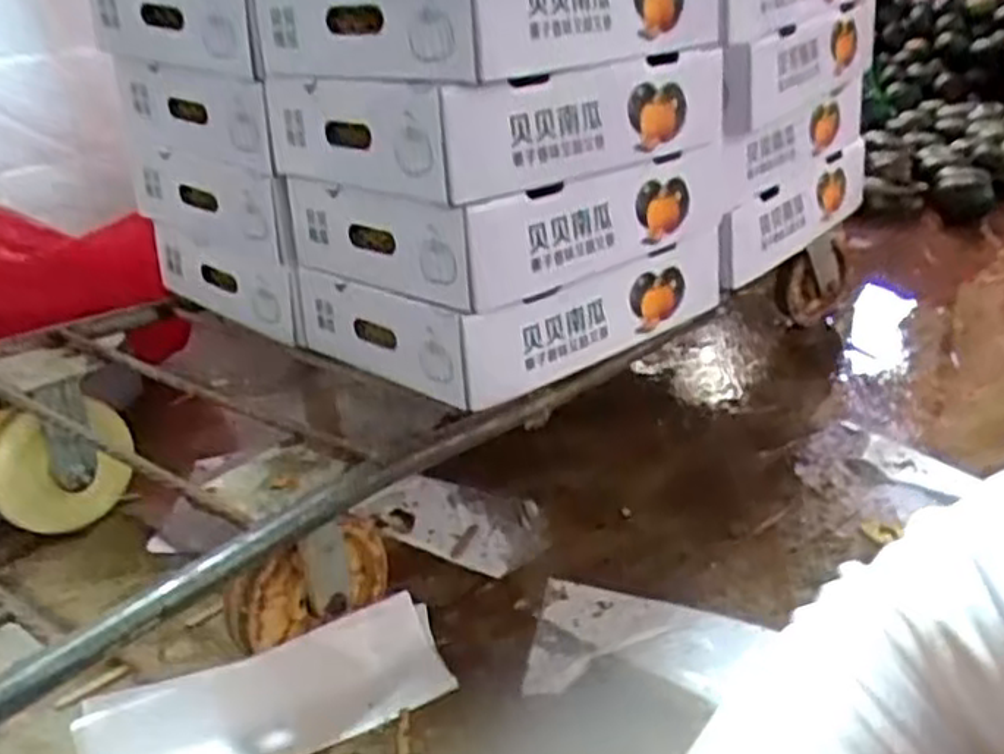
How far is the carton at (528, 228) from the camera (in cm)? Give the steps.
Endpoints: (295, 250), (720, 217)
Real span ≈ 41.9 cm
Apparent span = sqrt((720 - 295)^2 + (250 - 217)^2) = 426 px
Focal length ≈ 940 px
Distance from the camera = focal length * real span / apparent span = 940 * 41.9 / 426 = 92.5 cm
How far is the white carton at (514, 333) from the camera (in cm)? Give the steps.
Endpoints: (305, 339), (719, 302)
Real span ≈ 42.3 cm
Apparent span = sqrt((719 - 305)^2 + (339 - 302)^2) = 416 px
Distance from the camera = focal length * real span / apparent span = 940 * 42.3 / 416 = 95.6 cm
